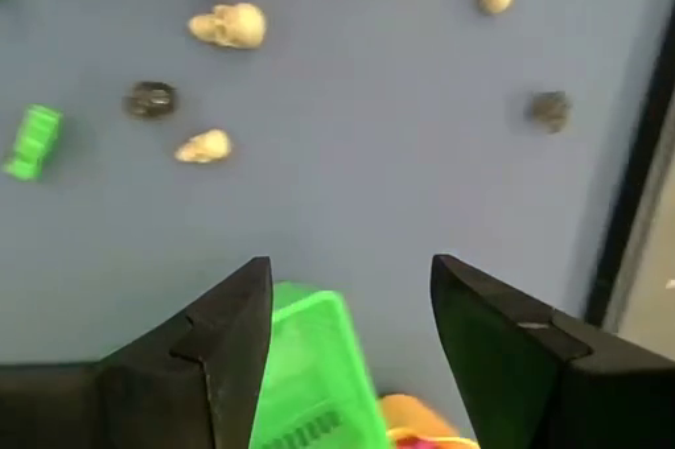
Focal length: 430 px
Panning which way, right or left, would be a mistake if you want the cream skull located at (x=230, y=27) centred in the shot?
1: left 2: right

2

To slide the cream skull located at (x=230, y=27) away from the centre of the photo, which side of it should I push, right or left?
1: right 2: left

1

